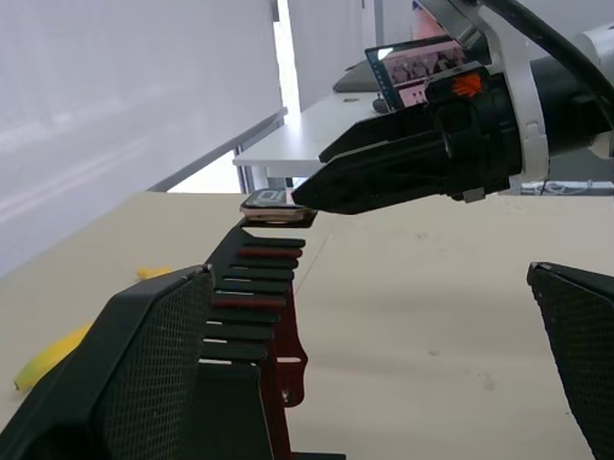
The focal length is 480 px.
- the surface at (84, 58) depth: 86.9 centimeters.
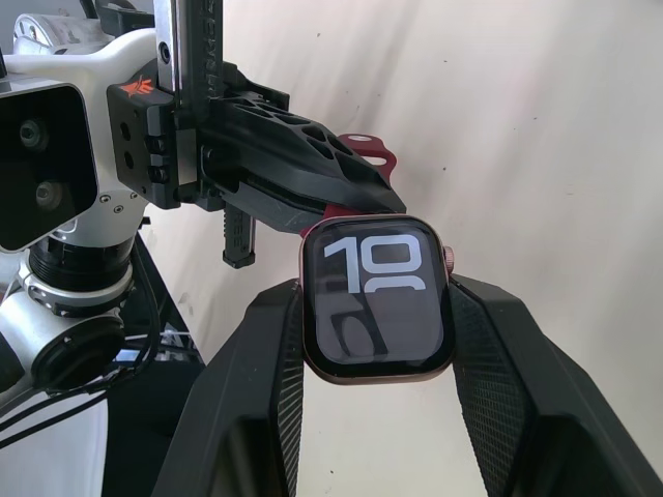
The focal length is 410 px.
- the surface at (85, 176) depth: 13.0 centimeters.
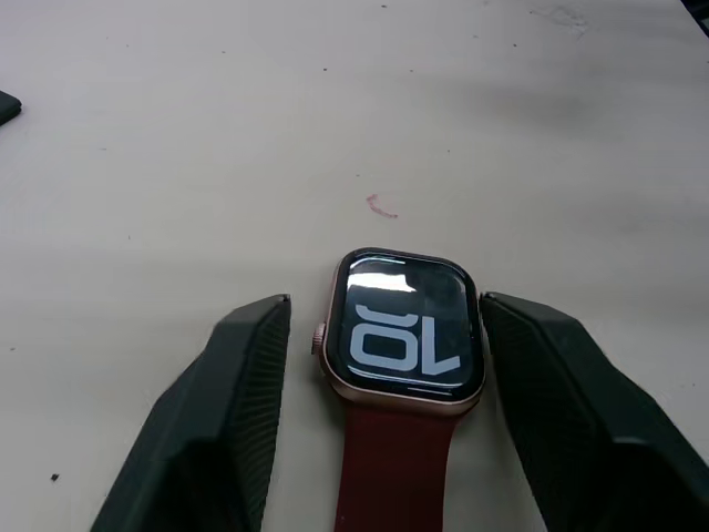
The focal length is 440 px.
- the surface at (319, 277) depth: 11.5 centimeters.
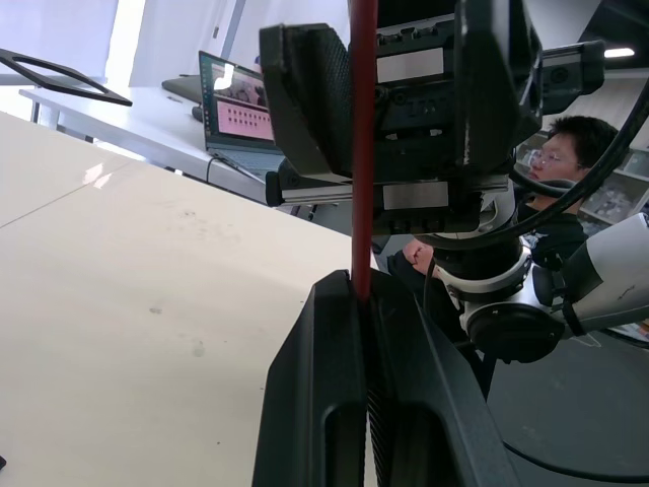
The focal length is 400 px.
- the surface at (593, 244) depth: 28.8 centimeters.
